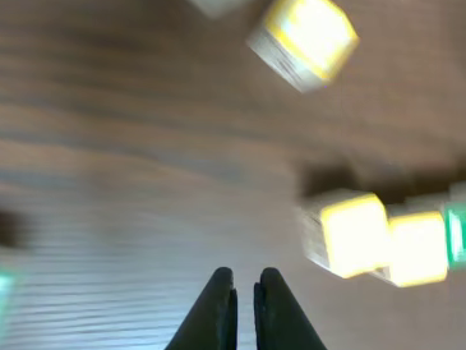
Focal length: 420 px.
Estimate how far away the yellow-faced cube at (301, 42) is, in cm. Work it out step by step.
Physical size ≈ 4.2 cm
Opposite edges: (278, 72), (332, 4)
Size in pixels = √((332 − 278)² + (72 − 4)²) = 87 px
Depth = focal length × physical size / size in pixels = 420 × 4.2 / 87 = 20.3 cm
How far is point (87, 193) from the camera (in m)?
0.192
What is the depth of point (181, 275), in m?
0.202
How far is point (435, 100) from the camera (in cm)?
24.5
